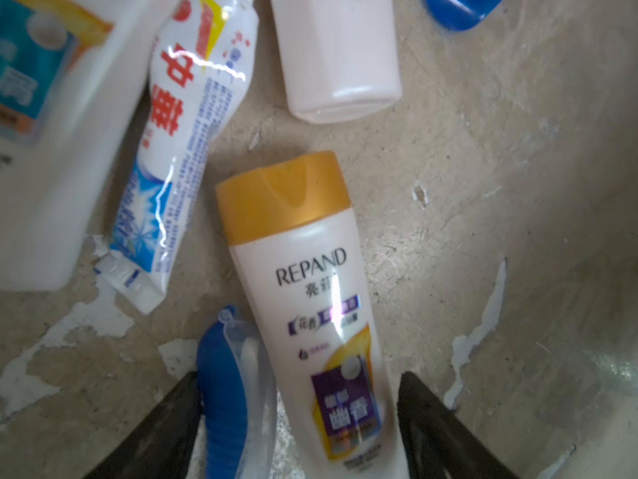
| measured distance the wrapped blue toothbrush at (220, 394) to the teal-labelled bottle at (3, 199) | 7.4cm |
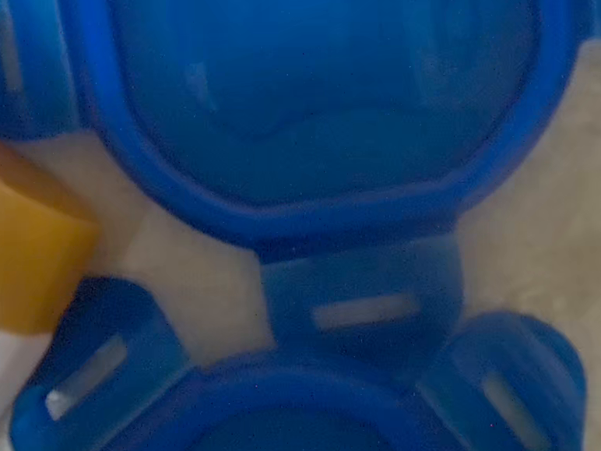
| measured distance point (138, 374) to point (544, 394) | 6.6cm |
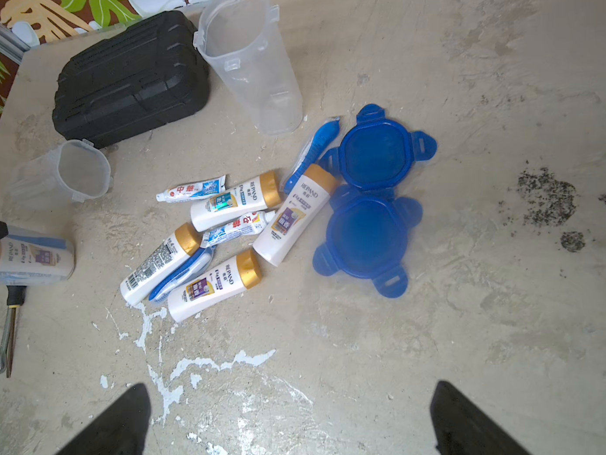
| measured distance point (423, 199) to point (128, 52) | 45.5cm |
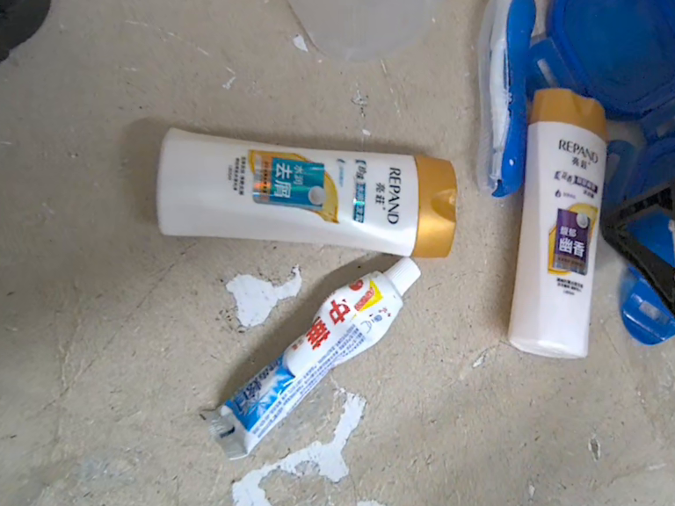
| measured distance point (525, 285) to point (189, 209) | 13.9cm |
